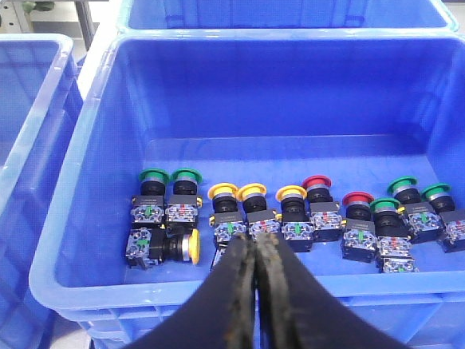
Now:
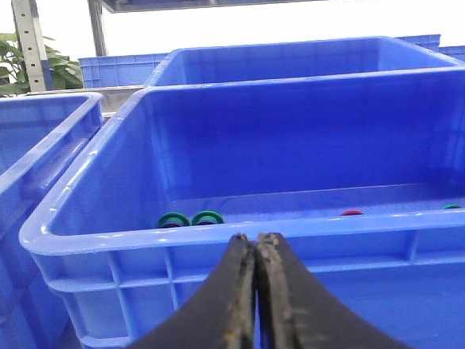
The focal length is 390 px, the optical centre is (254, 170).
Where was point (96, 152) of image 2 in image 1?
[81, 158]
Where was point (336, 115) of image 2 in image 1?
[317, 73]
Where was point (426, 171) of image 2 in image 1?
[394, 125]
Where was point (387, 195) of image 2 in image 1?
[354, 147]
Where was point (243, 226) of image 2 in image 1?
hidden
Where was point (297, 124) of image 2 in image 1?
[277, 79]
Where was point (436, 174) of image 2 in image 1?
[403, 128]
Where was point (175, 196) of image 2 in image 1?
[154, 136]
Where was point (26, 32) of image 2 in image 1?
out of view
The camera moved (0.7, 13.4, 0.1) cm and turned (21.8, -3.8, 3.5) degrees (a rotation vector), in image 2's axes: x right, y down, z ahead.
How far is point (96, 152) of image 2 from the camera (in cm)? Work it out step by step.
Match in image 1: (81, 158)
Lens distortion: small
With the camera's turn undone = (81, 158) rotated by (-21.8, 3.8, -3.5) degrees = (105, 321)
Disparity in y = 321 − 152 = 169 px
Pixels from centre = 321 − 170 = 151 px
Depth = (focal length × move down − pixels from centre × move ahead) ÷ disparity = (390 × 13.4 − 151 × 0.1) ÷ 169 = (5226 − 15.1) ÷ 169 = 5210.9 ÷ 169 = 30.8 cm
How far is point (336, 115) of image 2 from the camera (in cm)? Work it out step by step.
Match in image 1: (317, 73)
Lens distortion: small
With the camera's turn undone = (317, 73) rotated by (-21.8, 3.8, -3.5) degrees = (341, 219)
Disparity in y = 219 − 115 = 104 px
Pixels from centre = 219 − 170 = 49 px
Depth = (focal length × move down − pixels from centre × move ahead) ÷ disparity = (390 × 13.4 − 49 × 0.1) ÷ 104 = (5226 − 4.9) ÷ 104 = 5221.1 ÷ 104 = 50.2 cm
